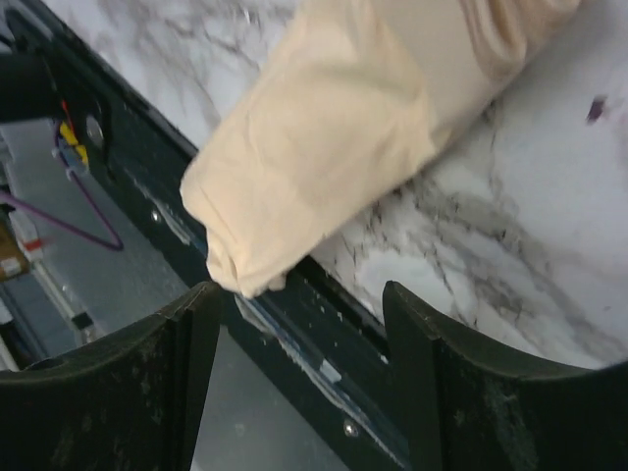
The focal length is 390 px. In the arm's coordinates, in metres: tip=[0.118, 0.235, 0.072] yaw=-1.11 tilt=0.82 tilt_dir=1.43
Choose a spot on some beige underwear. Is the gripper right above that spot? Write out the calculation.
Beige underwear: pixel (369, 85)
Going straight down, the gripper lands at: (387, 236)
Offset right in the image ≈ -0.002 m
Offset up in the image ≈ 0.070 m
Image right, in the arm's axes = (cos(yaw), sin(yaw)) = (cos(-1.11), sin(-1.11)) = (0.445, -0.896)
Image up, in the arm's axes = (-sin(yaw), cos(yaw)) = (0.896, 0.445)
Move = offset right * image right + offset up * image up = -0.002 * (0.445, -0.896) + 0.070 * (0.896, 0.445) = (0.062, 0.033) m
Target = tip + move = (0.118, 0.235) + (0.062, 0.033) = (0.180, 0.268) m
Length of the move = sqrt(0.062^2 + 0.033^2) = 0.070 m
Lined up (within 0.02 m)? 0.070 >= 0.02, so no
